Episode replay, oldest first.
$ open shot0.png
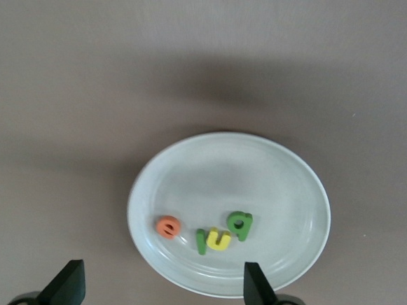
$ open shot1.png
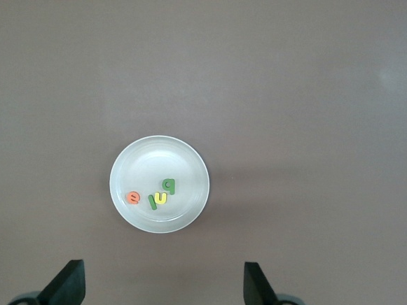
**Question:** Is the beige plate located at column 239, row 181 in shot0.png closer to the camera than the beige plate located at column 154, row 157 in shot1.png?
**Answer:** Yes.

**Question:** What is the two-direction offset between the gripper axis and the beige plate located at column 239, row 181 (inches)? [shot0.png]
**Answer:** Right by 2.6 inches / up by 1.3 inches.

